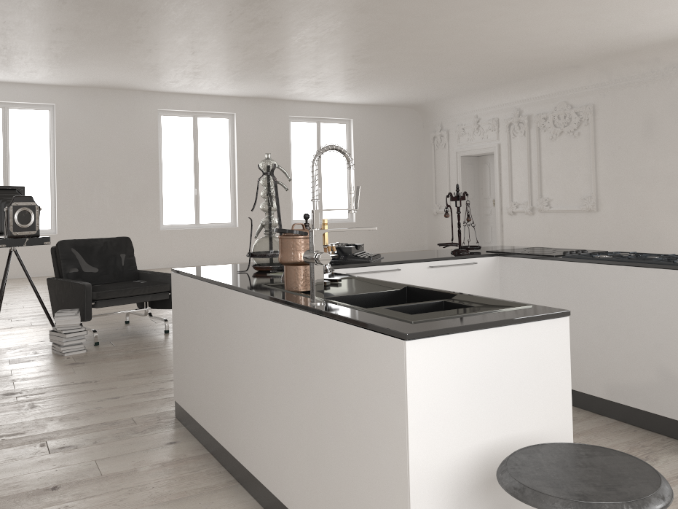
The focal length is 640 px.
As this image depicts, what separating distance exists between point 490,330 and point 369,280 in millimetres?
1138

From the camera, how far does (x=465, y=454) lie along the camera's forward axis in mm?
1884

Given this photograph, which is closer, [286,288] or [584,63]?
[286,288]

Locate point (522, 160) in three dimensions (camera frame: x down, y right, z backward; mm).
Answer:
(-2080, 4083, -14176)

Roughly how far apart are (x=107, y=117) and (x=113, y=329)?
779cm

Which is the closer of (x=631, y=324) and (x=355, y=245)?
(x=631, y=324)

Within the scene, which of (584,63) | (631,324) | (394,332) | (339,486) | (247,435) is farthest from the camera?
(584,63)

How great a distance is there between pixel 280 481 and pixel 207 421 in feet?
2.98

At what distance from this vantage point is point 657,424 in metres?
3.47

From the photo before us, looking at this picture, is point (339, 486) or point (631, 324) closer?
point (339, 486)

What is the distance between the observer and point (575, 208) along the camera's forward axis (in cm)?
1295

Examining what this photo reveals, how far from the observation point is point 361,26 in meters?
9.03

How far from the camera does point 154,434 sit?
12.1ft

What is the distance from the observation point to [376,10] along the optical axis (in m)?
8.28

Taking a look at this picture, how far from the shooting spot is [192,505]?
9.20ft

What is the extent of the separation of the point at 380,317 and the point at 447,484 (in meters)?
0.50

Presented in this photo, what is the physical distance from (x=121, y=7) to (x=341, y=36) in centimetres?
323

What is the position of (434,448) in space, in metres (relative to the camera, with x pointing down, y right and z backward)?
(0.53, 0.26, -1.83)

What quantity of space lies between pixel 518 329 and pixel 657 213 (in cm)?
1083

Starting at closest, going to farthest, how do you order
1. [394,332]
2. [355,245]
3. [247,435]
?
[394,332], [247,435], [355,245]

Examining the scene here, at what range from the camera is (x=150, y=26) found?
8.77 meters

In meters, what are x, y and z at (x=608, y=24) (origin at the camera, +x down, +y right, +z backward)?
(-3.39, 3.99, -9.24)

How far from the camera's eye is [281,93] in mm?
14309
